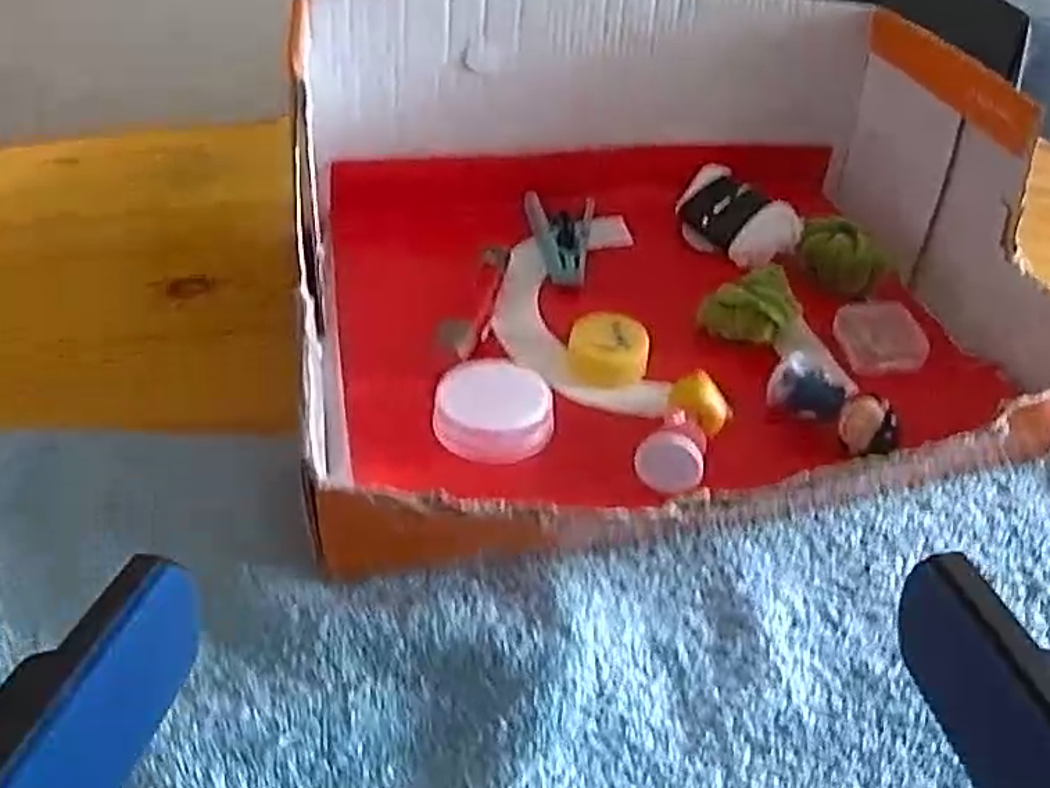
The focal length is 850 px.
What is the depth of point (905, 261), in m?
0.38
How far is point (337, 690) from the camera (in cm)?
20.6
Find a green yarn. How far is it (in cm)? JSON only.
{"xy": [749, 310], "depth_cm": 32.4}
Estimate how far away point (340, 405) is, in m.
0.29
